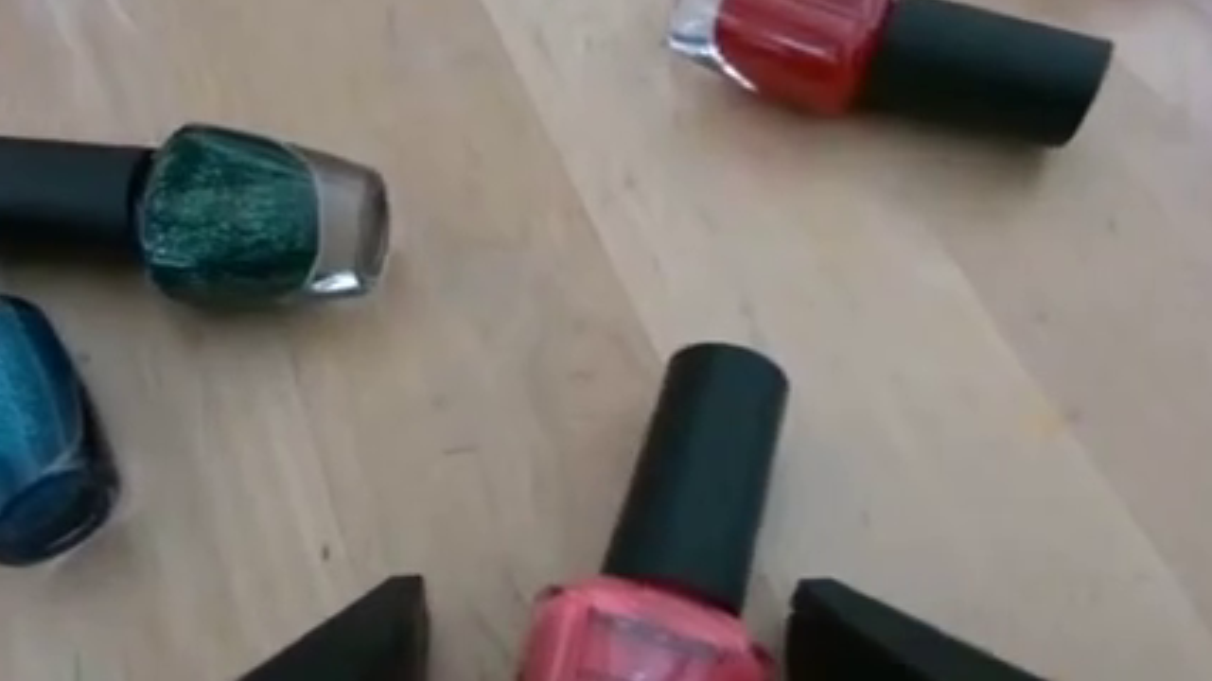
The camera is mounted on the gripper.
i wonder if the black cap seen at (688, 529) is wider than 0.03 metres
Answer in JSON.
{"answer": false}
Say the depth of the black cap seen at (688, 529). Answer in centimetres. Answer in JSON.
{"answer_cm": 9.2}
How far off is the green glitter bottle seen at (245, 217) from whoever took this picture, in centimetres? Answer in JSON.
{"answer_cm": 10.9}
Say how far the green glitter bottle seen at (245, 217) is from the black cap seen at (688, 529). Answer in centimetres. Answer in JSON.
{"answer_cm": 6.3}
